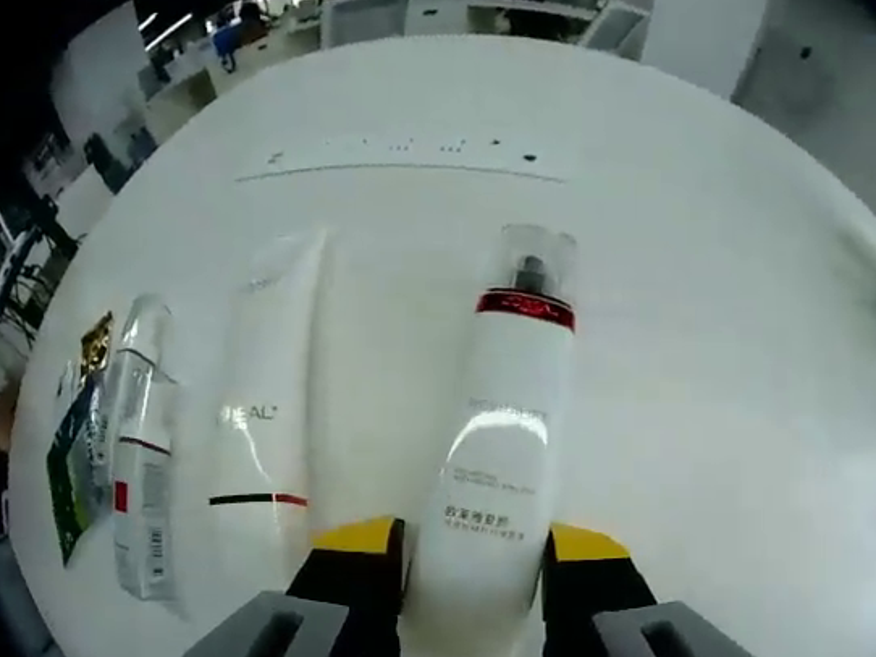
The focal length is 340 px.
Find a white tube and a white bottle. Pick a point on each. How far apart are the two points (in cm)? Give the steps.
White tube: at (261, 497), depth ≈ 9.7 cm
White bottle: at (487, 520), depth ≈ 9.1 cm
Gap in the image plane ≈ 7.9 cm
Depth gap = 9.7 − 9.1 = 0.6 cm
Straight-line distance = √(gap in the image plane² + depth gap²) = √(7.9² + 0.6²) = 7.9 cm
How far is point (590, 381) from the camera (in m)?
0.149
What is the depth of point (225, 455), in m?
0.104
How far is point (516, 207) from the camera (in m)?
0.196
